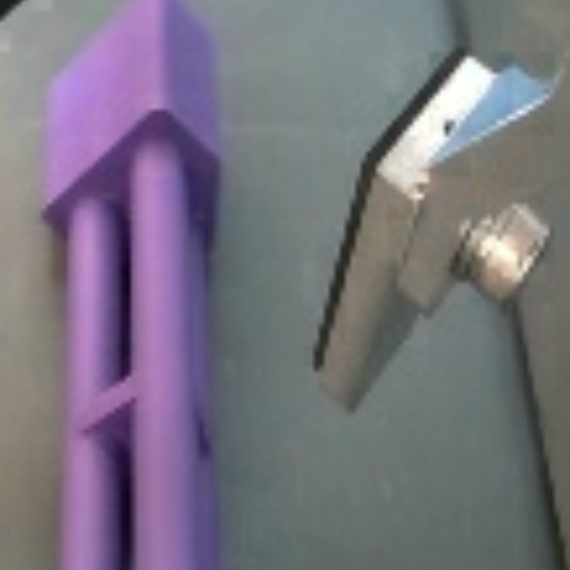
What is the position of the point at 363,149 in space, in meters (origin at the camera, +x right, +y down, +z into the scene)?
(0.027, -0.036, 0.301)

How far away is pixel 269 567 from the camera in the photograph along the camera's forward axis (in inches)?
8.82

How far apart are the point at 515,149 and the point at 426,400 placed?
0.16 meters

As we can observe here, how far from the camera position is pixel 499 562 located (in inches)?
9.28

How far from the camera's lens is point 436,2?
1.128ft

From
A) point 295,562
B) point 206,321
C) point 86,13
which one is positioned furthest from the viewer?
point 86,13

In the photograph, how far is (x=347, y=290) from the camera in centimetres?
12.2

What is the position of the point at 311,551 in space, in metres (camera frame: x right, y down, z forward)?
(0.007, 0.055, 0.228)

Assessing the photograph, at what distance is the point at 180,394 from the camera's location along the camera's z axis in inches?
7.73

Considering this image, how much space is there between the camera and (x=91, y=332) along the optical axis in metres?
0.22

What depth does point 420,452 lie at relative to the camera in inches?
9.75

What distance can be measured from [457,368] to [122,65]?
0.402 ft

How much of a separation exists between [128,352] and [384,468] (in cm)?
7.8

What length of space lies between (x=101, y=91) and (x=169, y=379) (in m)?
0.08

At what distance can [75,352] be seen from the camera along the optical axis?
218mm

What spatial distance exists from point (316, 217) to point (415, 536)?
88mm

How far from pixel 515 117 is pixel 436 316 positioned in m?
0.17

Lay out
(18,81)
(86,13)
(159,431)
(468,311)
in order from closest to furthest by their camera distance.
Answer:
(159,431)
(468,311)
(18,81)
(86,13)

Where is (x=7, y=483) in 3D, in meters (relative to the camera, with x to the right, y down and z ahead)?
(-0.078, 0.043, 0.222)

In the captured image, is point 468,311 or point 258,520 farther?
point 468,311

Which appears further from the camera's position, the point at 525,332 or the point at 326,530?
the point at 525,332

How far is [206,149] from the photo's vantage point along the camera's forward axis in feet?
0.77

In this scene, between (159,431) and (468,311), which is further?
(468,311)
